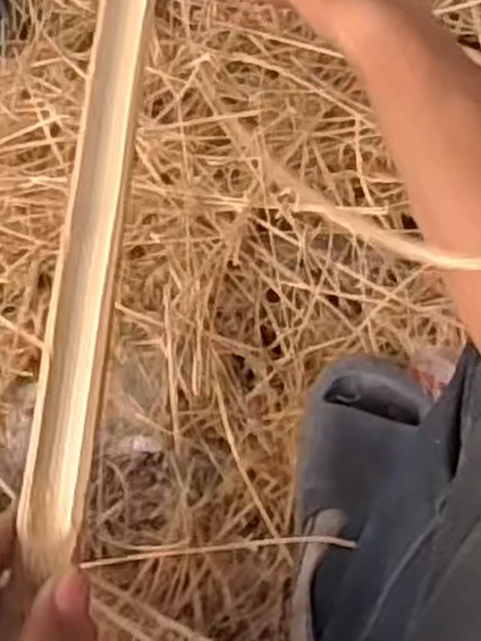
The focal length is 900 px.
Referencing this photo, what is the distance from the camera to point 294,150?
916mm

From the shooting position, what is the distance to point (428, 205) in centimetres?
38.1

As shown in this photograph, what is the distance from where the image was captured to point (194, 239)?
91.3cm

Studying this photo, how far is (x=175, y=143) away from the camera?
0.929 meters

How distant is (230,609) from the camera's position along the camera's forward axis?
0.825 meters

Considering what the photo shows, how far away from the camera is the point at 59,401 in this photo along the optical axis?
0.367m

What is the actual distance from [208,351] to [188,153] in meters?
0.208

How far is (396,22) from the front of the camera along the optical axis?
391 mm

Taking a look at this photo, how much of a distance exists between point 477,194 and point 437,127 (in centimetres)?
3.5

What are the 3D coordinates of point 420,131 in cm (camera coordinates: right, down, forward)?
(7.6, -8.1, 38.1)

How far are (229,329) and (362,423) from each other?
0.163 meters

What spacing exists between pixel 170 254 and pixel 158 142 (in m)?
0.120

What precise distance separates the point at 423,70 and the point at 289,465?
1.749ft

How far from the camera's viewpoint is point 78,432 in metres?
0.366

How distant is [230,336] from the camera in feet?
2.922

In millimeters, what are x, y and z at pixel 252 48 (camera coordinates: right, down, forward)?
(14, -307, 988)

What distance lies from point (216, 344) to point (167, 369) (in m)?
0.053

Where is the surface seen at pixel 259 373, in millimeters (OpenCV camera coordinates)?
(17, 49, 885)
